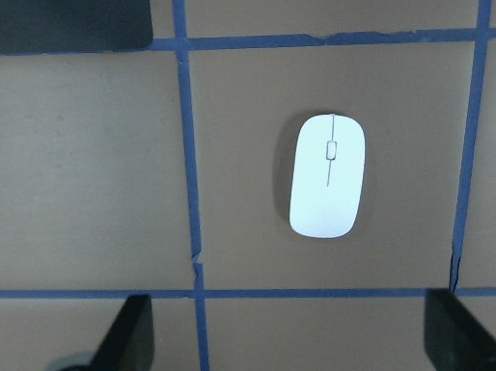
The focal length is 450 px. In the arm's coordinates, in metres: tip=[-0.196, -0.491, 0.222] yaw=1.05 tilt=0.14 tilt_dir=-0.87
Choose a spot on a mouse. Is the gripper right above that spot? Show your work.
Mouse: at (329, 159)
Spot straight below the gripper: (279, 140)
Gap right in the image ~ 0.041 m
Gap up in the image ~ -0.013 m
Image right, in the arm's axes = (cos(yaw), sin(yaw)) = (cos(1.05), sin(1.05)) = (0.498, 0.867)
Image up, in the arm's axes = (-sin(yaw), cos(yaw)) = (-0.867, 0.498)
Move = gap right * image right + gap up * image up = 0.041 * (0.498, 0.867) + (-0.013) * (-0.867, 0.498) = (0.032, 0.029) m
Goal = tip + move = (-0.196, -0.491) + (0.032, 0.029) = (-0.164, -0.462) m
Distance to move = sqrt(0.032**2 + 0.029**2) = 0.043 m
Lined up (within 0.02 m)? 0.043 >= 0.02, so no
